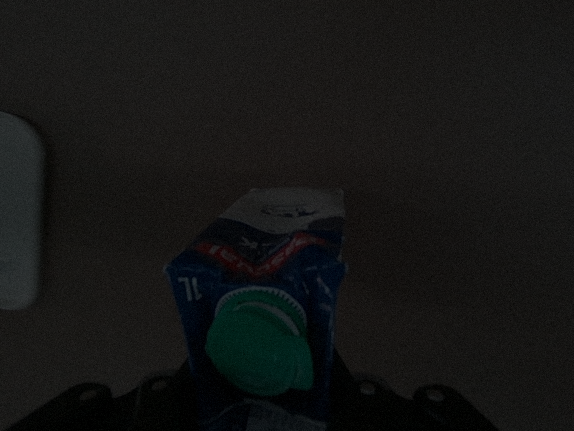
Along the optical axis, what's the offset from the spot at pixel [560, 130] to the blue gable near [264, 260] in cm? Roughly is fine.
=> -22
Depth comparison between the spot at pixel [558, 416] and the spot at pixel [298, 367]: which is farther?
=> spot at pixel [558, 416]
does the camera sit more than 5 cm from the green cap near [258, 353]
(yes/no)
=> Yes
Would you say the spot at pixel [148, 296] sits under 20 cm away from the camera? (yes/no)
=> No
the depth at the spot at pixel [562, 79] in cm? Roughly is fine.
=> 34
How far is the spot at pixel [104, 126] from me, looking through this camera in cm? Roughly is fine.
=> 37
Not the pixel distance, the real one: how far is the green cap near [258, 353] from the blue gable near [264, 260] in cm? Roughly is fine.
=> 3
